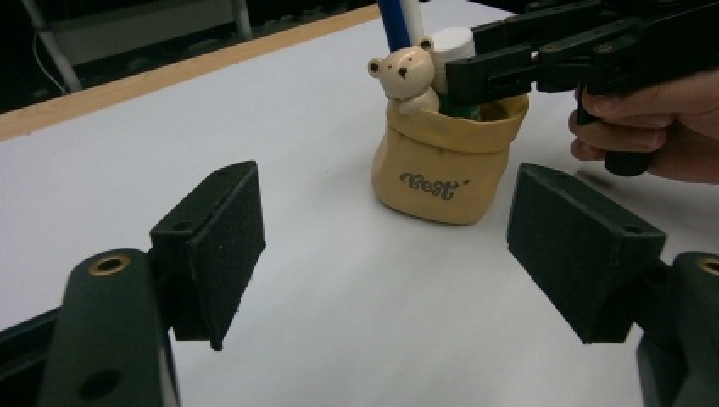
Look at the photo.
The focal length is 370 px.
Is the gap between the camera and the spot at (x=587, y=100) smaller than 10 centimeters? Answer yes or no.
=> no
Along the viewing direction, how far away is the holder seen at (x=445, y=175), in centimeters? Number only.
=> 20.7
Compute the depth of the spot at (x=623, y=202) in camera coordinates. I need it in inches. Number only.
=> 10.1
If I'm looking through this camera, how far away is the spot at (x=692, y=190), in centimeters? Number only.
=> 26.4
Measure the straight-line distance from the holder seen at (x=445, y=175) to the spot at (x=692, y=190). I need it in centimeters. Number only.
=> 20.1
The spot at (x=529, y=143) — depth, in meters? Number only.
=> 0.306
